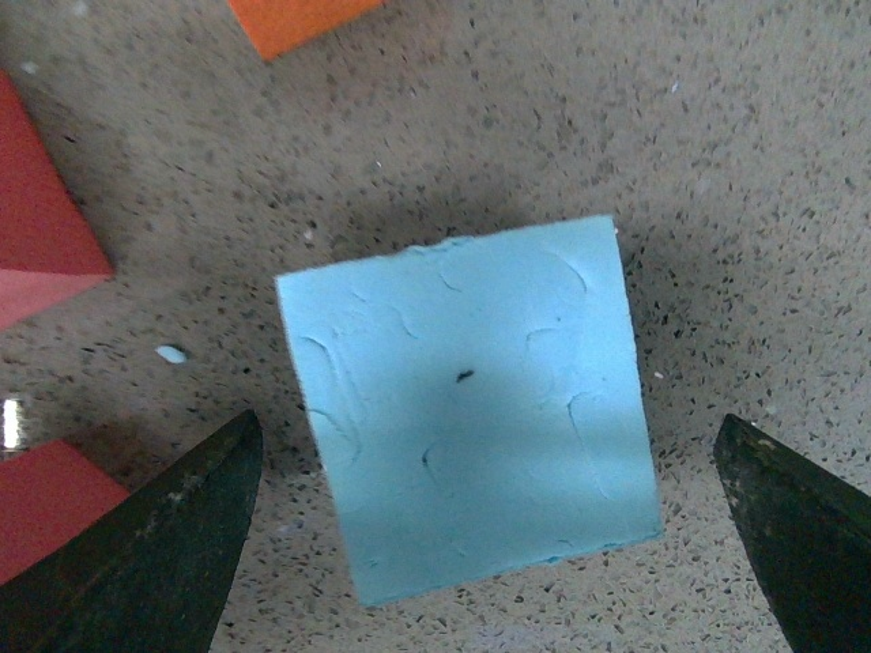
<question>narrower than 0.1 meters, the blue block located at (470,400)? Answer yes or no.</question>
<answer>Yes</answer>
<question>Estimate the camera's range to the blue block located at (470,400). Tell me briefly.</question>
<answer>0.092 meters or so.</answer>
